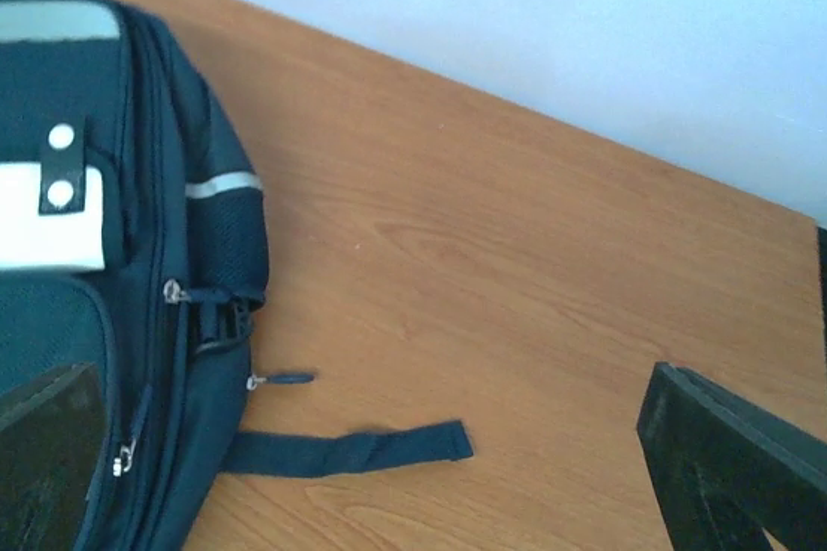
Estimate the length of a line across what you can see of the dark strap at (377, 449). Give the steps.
True span ≈ 15.7 cm
Endpoints: (225, 457), (471, 445)
Span in pixels = sqrt((471 - 225)^2 + (457 - 445)^2) = 246 px
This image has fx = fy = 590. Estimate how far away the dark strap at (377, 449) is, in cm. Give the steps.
Depth = focal length * true span / span in pixels = 590 * 15.7 / 246 = 37.7 cm
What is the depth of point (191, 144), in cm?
38.7
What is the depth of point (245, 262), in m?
0.38
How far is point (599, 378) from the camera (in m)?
0.43
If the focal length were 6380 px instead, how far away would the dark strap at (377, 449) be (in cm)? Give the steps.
Depth = focal length * true span / span in pixels = 6380 * 15.7 / 246 = 407.2 cm
